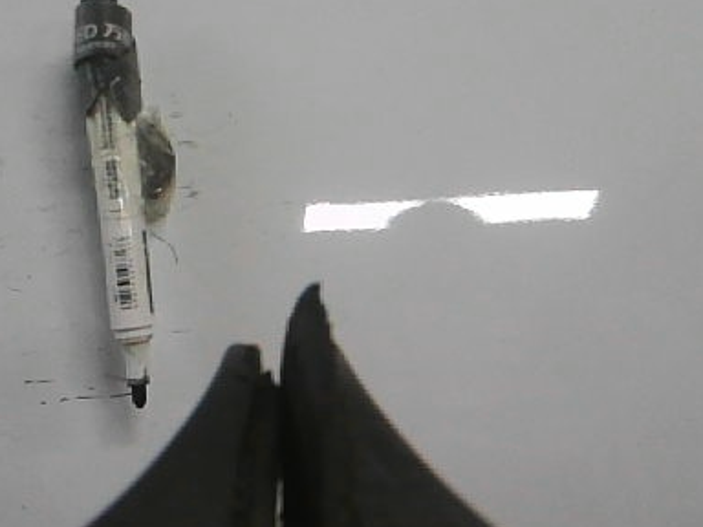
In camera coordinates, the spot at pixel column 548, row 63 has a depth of 336 millimeters.
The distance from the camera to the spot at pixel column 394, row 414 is 329 millimeters.
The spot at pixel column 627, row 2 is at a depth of 338 millimeters.
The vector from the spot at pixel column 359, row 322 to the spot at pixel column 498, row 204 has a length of 67 millimeters.
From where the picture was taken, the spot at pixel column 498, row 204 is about 334 millimeters away.
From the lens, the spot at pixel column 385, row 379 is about 329 millimeters away.
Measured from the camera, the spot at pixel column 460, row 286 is 332 millimeters away.
